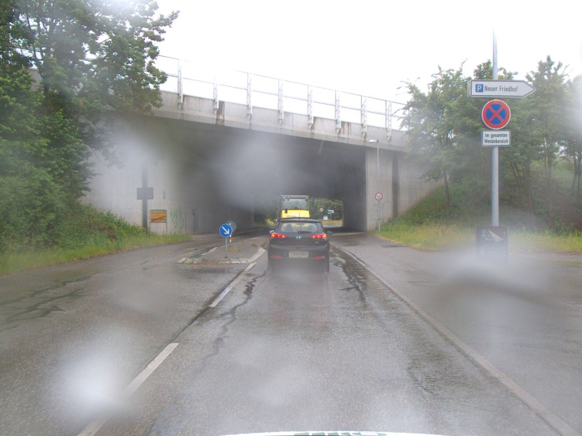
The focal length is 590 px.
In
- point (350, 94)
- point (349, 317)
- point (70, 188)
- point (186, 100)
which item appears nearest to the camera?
point (349, 317)

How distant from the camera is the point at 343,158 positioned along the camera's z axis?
50795 mm

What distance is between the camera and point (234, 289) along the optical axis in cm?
1922

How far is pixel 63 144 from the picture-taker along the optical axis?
74.2 feet

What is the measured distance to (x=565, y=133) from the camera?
30.7m

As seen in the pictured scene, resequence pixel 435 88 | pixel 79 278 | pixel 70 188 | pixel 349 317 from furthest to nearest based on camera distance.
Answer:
pixel 70 188, pixel 79 278, pixel 435 88, pixel 349 317

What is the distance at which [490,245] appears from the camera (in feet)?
81.1

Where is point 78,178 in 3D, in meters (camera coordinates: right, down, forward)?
(-7.98, -1.42, 22.36)

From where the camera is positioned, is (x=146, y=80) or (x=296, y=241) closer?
(x=296, y=241)

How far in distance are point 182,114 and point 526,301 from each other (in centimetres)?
3128

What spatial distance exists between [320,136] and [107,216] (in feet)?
53.7

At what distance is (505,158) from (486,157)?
4.34 metres

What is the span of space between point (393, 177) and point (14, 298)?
132ft

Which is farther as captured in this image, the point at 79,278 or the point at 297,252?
the point at 297,252

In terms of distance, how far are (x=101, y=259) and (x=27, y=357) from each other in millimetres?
14998

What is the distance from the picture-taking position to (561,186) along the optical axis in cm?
4933

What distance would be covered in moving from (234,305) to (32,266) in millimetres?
6097

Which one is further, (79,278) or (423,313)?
(79,278)

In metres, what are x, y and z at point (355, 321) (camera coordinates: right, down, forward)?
(0.95, 1.45, 8.63)

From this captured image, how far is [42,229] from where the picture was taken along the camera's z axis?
20680 mm

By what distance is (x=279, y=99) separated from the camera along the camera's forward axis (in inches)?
1664

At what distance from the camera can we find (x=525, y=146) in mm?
33611

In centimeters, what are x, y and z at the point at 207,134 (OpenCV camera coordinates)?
(-586, -560, 4153)
